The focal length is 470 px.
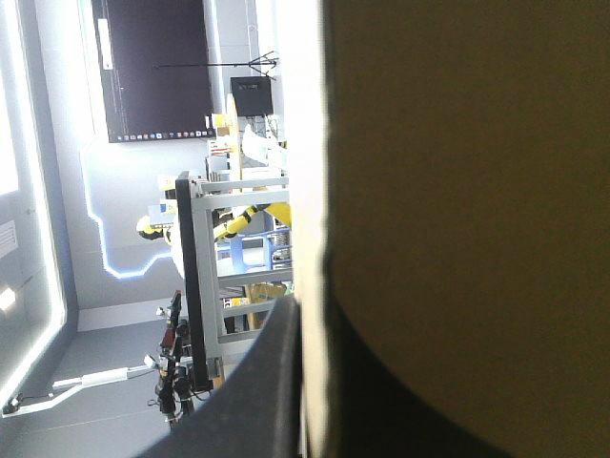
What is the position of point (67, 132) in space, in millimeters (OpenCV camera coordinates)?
(-2680, -842, 5448)

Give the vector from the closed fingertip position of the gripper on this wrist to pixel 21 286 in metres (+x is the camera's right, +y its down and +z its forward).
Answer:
(-2.753, 0.767, 4.566)

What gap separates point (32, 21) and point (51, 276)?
9.183 ft

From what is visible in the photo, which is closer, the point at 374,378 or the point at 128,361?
the point at 374,378

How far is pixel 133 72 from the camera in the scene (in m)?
5.444

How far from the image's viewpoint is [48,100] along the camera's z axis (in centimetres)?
538.6

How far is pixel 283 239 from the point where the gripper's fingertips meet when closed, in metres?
5.501

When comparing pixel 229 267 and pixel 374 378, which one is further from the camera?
pixel 229 267

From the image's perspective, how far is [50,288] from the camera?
5.160 m

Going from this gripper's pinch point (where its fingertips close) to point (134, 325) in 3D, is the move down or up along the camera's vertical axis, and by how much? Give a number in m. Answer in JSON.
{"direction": "down", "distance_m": 1.353}

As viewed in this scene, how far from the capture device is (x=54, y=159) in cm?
541.5

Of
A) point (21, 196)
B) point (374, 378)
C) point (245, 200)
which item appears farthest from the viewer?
point (21, 196)

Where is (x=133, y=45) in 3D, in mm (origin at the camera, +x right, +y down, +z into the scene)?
(-1904, -1825, 5408)

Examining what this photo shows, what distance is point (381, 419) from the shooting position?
0.067 metres

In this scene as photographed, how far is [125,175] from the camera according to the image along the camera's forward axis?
5567 mm

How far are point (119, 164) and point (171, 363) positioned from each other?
3956 mm

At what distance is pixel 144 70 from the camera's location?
546.7cm

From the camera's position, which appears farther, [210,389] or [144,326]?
[144,326]

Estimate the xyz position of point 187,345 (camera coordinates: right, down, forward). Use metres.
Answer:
(-0.534, 0.658, 2.220)

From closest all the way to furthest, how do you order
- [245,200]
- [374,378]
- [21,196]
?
1. [374,378]
2. [245,200]
3. [21,196]

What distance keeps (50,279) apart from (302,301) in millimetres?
5803

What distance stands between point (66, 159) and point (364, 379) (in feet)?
19.844

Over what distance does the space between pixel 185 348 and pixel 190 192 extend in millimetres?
824

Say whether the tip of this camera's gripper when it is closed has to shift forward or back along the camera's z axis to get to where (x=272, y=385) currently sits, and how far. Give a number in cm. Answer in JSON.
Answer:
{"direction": "back", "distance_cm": 4.3}

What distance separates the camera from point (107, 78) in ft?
17.645

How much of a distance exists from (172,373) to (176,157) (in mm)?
3915

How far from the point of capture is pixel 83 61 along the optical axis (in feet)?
17.684
